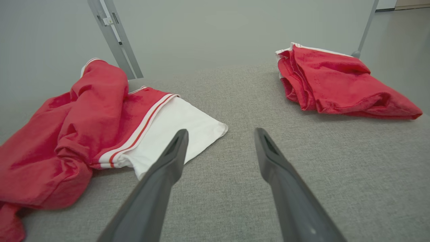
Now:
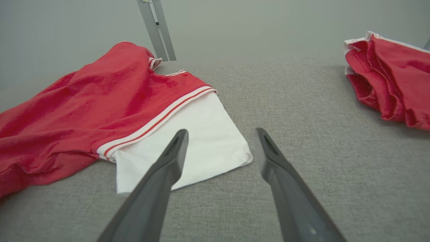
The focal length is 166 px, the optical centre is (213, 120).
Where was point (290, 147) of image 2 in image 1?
[231, 140]
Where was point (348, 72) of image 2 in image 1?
[281, 76]
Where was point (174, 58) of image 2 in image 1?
[141, 75]
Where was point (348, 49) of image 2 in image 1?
[279, 57]
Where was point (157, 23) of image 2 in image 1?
[120, 42]
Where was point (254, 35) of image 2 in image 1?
[213, 49]
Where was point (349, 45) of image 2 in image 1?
[279, 54]
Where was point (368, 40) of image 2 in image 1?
[291, 49]
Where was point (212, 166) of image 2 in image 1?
hidden
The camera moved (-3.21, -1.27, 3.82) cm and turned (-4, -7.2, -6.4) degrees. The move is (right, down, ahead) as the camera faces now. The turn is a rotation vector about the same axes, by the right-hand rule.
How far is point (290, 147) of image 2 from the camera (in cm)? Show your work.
Same point in image 1: (231, 140)
Lens distortion: small
Without the rotation = (231, 140) rotated by (4, 7.2, 6.4) degrees = (251, 132)
Parallax in x = 251 − 290 = -39 px
Pixels from centre = 251 − 213 = 38 px
Depth = (focal length × move right − pixels from centre × move ahead) / parallax = (166 × (-3.21) − 38 × 3.82) / (-39) = (-532.86 − 145.16) / (-39) = -678.02 / (-39) = 17.4 cm
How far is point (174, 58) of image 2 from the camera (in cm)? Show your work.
Same point in image 1: (141, 75)
Lens distortion: small
Without the rotation = (141, 75) rotated by (4, 7.2, 6.4) degrees = (169, 58)
Parallax in x = 169 − 174 = -5 px, too small to triangulate
Estimated depth ≈ 70.8 cm
